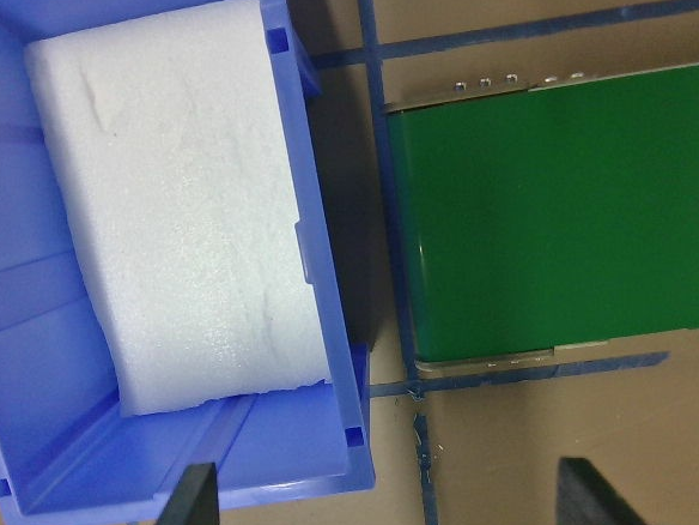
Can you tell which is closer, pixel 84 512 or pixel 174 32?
pixel 84 512

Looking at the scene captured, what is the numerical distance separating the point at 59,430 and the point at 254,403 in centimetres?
12.0

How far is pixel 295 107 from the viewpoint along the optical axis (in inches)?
9.86

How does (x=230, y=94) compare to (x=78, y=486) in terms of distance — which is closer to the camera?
(x=78, y=486)

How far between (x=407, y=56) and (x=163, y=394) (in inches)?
11.29

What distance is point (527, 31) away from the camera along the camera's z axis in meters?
0.372

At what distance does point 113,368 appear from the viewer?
395 millimetres

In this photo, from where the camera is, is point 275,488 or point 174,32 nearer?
point 275,488

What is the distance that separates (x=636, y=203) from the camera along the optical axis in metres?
0.316

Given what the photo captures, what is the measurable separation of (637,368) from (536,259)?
154mm

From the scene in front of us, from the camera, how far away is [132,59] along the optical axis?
1.164 feet

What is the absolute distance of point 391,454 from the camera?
42.4 centimetres

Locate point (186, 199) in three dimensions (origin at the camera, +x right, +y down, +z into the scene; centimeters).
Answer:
(-10.8, -4.2, 36.6)

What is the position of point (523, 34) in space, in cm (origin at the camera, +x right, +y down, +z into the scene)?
(11.5, -15.1, 37.2)

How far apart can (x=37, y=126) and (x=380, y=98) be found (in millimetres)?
228

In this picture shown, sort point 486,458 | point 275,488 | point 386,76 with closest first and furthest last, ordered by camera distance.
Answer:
point 275,488
point 386,76
point 486,458

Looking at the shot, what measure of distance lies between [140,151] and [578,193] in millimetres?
272

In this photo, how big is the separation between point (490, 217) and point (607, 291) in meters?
0.081

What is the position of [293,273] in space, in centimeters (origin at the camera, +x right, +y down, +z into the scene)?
(-3.7, 0.8, 37.1)

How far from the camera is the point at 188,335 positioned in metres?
0.379

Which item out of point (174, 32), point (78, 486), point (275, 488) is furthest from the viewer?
point (174, 32)

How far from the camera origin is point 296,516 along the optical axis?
1.430 feet

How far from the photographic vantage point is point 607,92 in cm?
30.7
